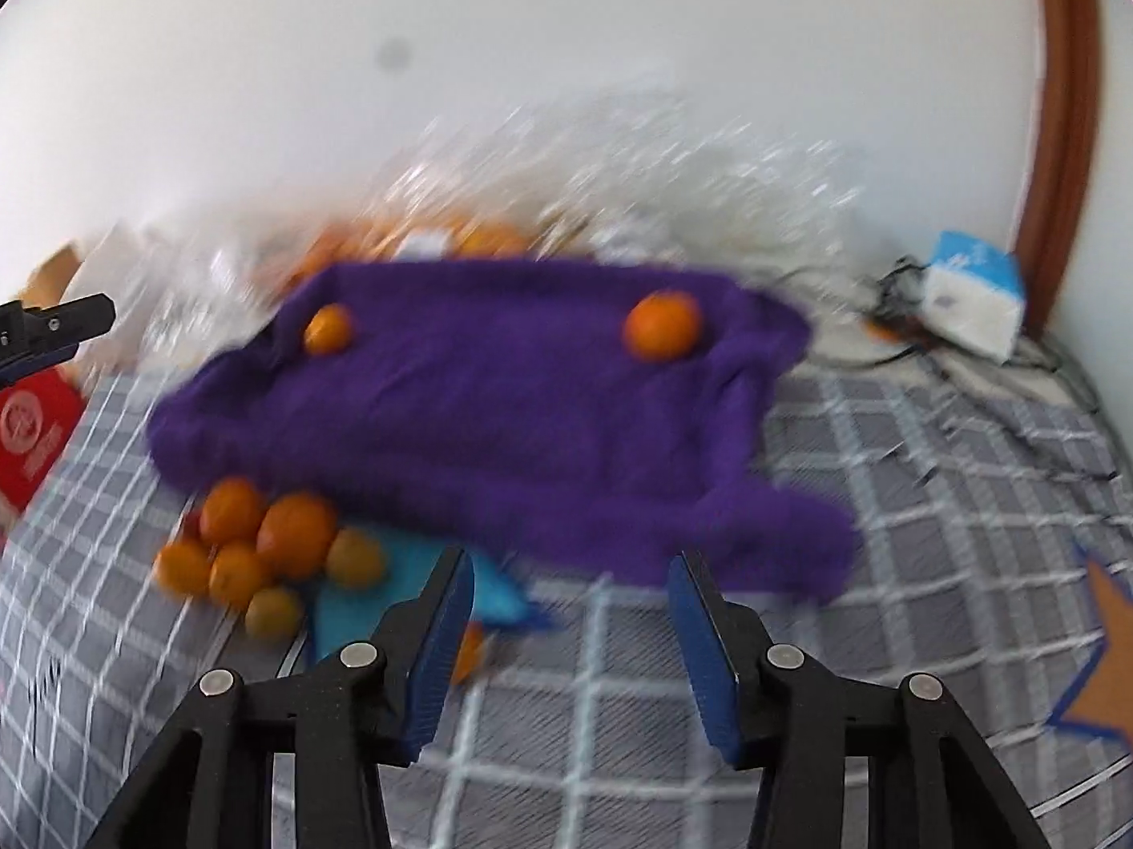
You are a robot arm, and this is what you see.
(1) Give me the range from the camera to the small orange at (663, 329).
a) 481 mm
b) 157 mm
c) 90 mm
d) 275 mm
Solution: d)
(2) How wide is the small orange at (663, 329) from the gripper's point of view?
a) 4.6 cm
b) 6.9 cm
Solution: a)
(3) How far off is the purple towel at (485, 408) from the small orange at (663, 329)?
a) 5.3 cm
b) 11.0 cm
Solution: b)
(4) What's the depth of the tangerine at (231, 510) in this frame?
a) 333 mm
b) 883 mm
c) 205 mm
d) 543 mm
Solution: c)
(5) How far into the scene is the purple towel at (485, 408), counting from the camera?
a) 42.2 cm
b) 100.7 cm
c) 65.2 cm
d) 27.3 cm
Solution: d)
